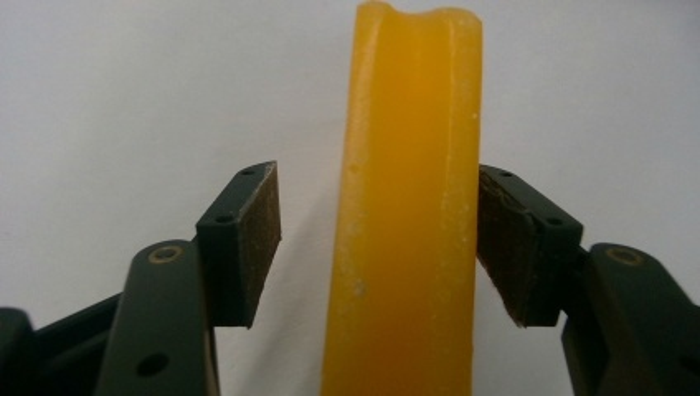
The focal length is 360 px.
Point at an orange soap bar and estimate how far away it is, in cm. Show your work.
Location: (402, 284)
Edge pixels: (340, 198), (476, 204)
Apparent size = sqrt((476 - 340)^2 + (204 - 198)^2) = 136 px
Actual size: about 2.9 cm
Distance from the camera = focal length * actual size / apparent size = 360 * 2.9 / 136 = 7.7 cm
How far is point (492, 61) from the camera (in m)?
0.148
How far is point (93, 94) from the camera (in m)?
0.145
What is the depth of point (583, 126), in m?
0.146
